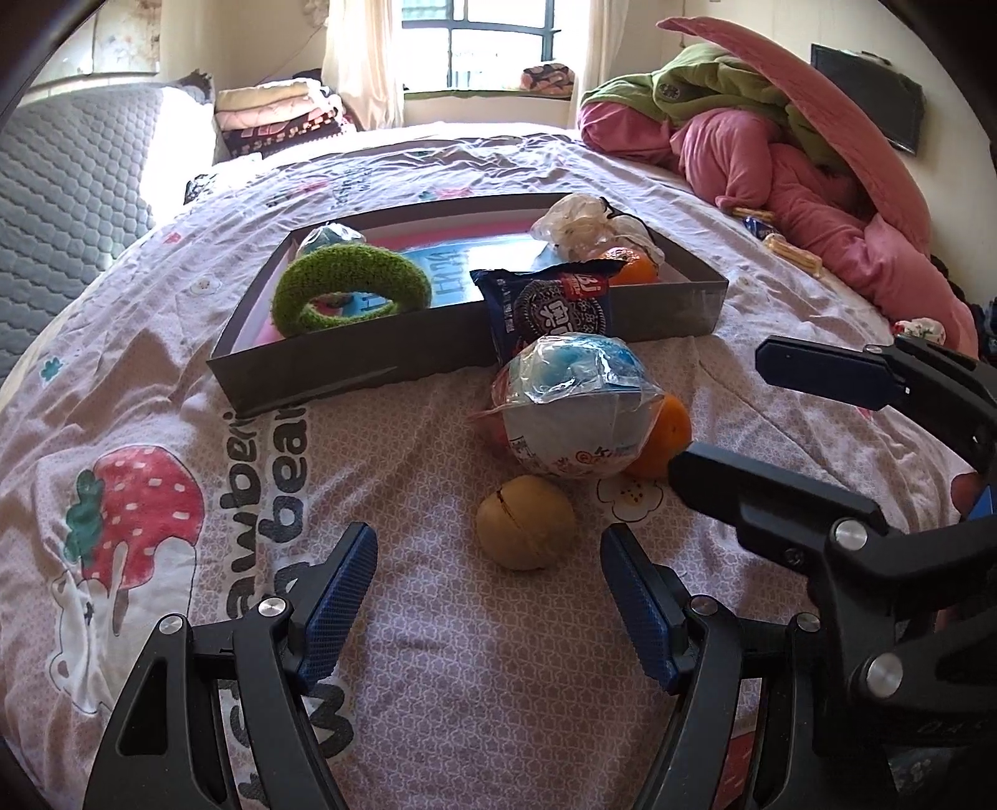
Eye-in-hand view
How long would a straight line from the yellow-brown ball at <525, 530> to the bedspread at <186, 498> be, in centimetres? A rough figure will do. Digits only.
15

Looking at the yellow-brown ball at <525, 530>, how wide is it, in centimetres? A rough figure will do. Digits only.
3

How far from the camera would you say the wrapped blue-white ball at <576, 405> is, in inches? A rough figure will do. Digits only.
4

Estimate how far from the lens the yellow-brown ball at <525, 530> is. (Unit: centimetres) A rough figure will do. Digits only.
12

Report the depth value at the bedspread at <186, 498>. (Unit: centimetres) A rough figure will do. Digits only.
13

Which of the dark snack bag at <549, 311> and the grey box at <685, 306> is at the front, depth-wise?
dark snack bag

